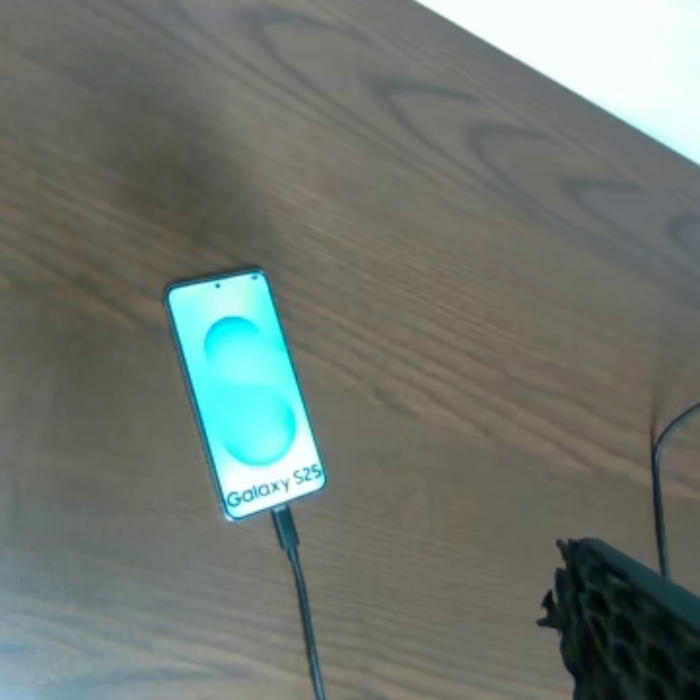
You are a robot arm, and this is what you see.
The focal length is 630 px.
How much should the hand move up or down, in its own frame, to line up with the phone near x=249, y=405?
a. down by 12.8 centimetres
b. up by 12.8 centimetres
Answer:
a
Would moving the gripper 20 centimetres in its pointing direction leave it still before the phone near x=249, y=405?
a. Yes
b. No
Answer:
a
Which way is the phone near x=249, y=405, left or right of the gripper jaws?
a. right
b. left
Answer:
b
